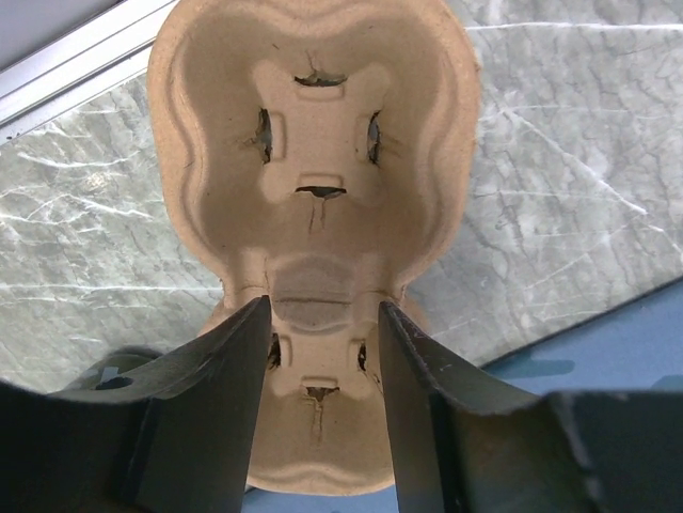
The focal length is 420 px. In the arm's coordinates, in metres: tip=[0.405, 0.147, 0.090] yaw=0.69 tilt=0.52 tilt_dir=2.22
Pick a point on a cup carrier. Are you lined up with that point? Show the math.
Cup carrier: pixel (315, 139)
Where the gripper would land: (323, 300)
Offset right in the picture ≈ -0.004 m
Offset up in the picture ≈ 0.055 m
Picture right, in the arm's axes = (cos(yaw), sin(yaw)) = (cos(0.69), sin(0.69)) = (0.771, 0.637)
Picture up, in the arm's axes = (-sin(yaw), cos(yaw)) = (-0.637, 0.771)
Move = offset right * picture right + offset up * picture up = -0.004 * (0.771, 0.637) + 0.055 * (-0.637, 0.771) = (-0.038, 0.040) m
New position = tip + move = (0.405, 0.147) + (-0.038, 0.040) = (0.367, 0.187) m
Distance to move = sqrt((-0.038)^2 + 0.040^2) = 0.055 m
Lined up (within 0.02 m)? 0.055 >= 0.02, so no
